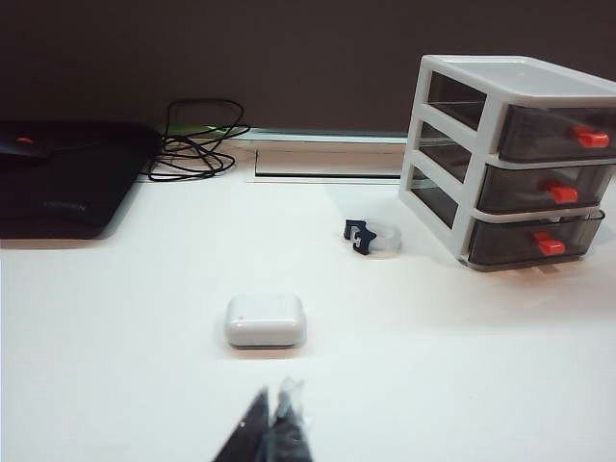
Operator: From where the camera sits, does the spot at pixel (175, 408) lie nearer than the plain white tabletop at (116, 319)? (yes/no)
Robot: Yes.
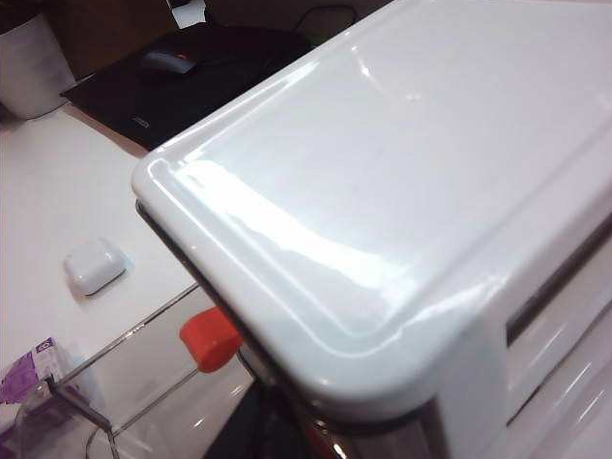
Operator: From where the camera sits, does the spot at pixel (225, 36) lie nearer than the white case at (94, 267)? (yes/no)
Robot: No.
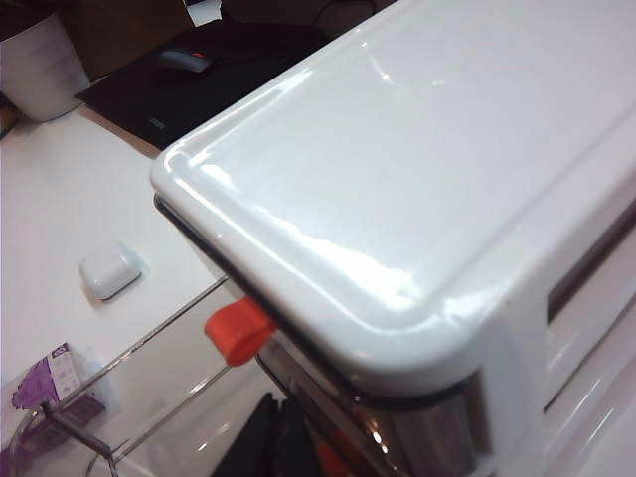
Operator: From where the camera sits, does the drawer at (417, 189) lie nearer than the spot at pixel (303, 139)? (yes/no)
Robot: Yes.
